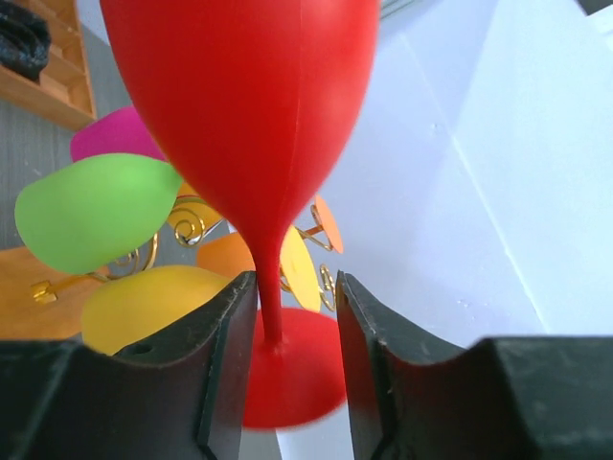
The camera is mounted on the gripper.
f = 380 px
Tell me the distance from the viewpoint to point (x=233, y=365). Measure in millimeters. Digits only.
98
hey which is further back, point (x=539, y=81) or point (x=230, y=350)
point (x=539, y=81)
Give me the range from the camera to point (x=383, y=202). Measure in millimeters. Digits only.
868
